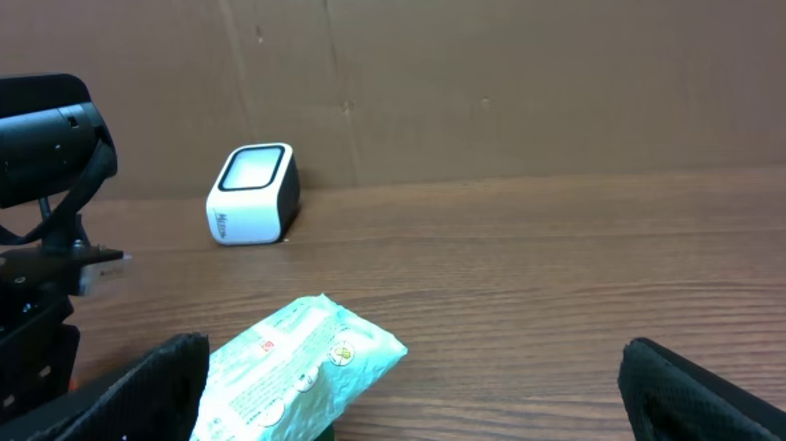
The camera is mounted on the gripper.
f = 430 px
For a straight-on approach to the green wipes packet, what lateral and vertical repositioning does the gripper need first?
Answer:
left: 5.0 cm and down: 7.7 cm
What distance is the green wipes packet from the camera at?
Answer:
19.6 cm
